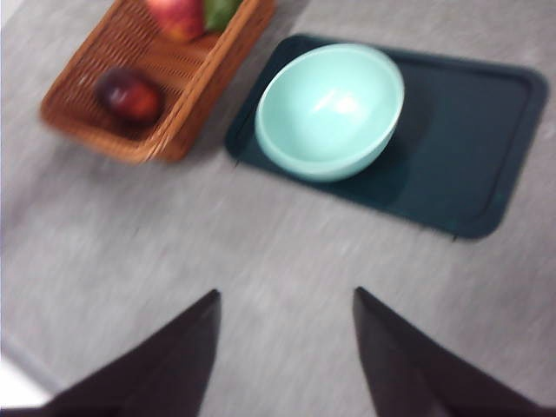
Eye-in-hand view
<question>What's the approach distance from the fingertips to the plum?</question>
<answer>Around 31.6cm to go.</answer>
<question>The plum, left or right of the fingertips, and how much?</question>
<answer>Probably 15.8cm to the left.</answer>
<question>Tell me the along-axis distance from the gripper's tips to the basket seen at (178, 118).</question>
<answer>Around 26.8cm to go.</answer>
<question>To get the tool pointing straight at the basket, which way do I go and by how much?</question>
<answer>You'd go 10.0cm to the left and 1.7cm up.</answer>
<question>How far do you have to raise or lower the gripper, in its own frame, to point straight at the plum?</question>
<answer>Looks like 3.2cm up.</answer>
